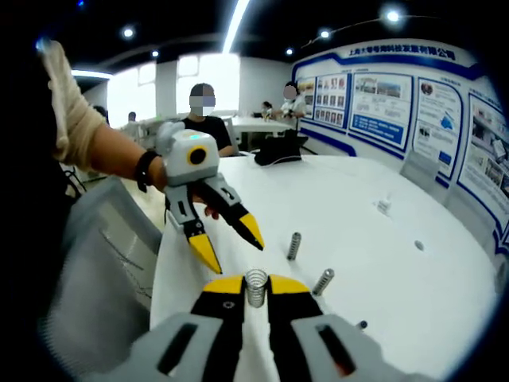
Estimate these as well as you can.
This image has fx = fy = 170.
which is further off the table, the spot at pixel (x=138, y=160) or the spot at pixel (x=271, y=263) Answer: the spot at pixel (x=138, y=160)
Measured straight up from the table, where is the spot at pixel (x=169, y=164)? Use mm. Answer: 165 mm
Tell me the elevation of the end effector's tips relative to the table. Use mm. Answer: 114 mm
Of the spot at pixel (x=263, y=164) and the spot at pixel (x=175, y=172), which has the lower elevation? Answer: the spot at pixel (x=263, y=164)
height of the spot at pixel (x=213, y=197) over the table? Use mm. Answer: 112 mm
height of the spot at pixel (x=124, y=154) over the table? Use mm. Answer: 170 mm
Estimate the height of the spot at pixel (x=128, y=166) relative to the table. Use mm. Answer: 148 mm
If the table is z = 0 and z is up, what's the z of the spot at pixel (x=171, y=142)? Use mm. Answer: 191 mm
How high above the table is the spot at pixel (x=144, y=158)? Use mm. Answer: 158 mm
